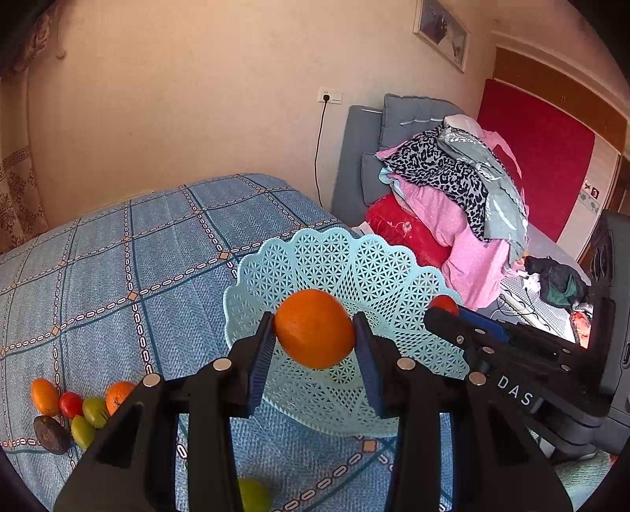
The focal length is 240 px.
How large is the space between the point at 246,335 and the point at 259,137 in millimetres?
1169

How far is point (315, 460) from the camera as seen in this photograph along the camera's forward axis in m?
0.138

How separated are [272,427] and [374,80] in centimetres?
174.4

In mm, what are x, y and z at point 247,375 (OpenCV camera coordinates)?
(-22, 40, 75)

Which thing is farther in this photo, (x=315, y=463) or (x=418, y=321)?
(x=418, y=321)

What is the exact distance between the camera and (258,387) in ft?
0.254

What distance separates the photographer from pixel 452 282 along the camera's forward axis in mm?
1068

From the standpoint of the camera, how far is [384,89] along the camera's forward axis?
4.336 ft

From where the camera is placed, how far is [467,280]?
101.3 cm

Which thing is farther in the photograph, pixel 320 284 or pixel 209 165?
pixel 209 165

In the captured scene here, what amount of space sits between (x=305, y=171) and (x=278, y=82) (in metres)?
0.572

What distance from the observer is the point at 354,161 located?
1.420 metres

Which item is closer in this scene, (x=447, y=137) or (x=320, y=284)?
(x=320, y=284)

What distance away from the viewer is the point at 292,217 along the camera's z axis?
0.379 metres

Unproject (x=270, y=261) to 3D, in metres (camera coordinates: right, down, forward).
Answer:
(-0.041, 0.003, 0.239)

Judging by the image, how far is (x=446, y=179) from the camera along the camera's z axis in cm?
105.5

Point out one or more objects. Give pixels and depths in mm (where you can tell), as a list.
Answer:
- basket (275,271): 242 mm
- small tomato (71,404)
- blue checked cloth (118,256): 262 mm

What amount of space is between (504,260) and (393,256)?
1001 millimetres
